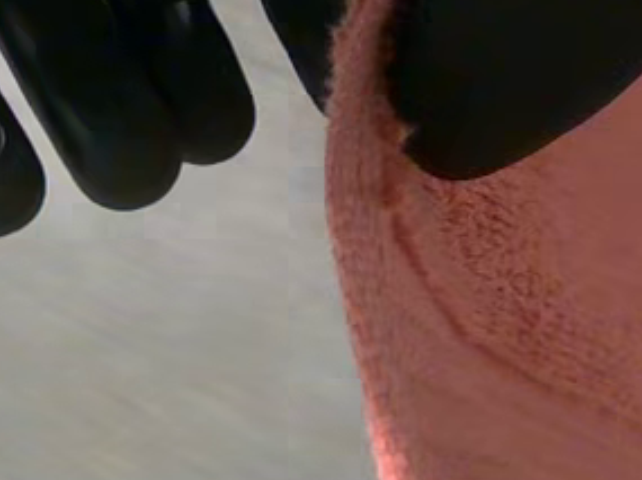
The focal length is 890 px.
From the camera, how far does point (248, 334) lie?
55.7cm

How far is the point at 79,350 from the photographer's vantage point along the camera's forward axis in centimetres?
56.8

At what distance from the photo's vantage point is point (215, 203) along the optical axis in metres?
0.585

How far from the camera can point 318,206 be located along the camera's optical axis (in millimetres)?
575

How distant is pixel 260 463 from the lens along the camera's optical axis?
534mm

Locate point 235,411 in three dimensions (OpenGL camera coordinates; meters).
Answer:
(-0.053, -0.105, -0.545)

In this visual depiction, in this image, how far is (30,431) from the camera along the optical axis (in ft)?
1.824

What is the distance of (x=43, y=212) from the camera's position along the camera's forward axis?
0.599 metres

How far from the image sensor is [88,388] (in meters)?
0.560

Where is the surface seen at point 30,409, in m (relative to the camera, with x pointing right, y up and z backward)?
(-0.189, -0.110, -0.560)

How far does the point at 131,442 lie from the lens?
0.547m
